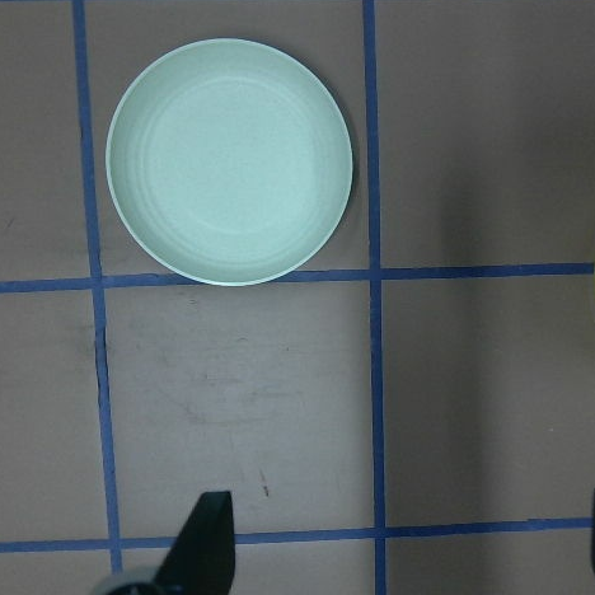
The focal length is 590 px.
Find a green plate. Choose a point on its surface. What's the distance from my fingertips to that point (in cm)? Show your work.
Where the fingertips would meet: pixel (408, 503), depth ~ 16.0 cm
Green plate: pixel (228, 146), depth ~ 50.1 cm
Ahead = object depth - fingertip depth = 50.1 - 16.0 = 34.1 cm
Right of the fingertips ~ -12.9 cm
Down from the fingertips ~ -17.9 cm
Total distance = sqrt(ahead**2 + right**2 + down**2) = sqrt(34.1**2 + (-12.9)**2 + (-17.9)**2) = 40.6 cm
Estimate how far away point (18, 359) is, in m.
0.514
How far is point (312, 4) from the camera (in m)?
0.497
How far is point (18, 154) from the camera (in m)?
0.497
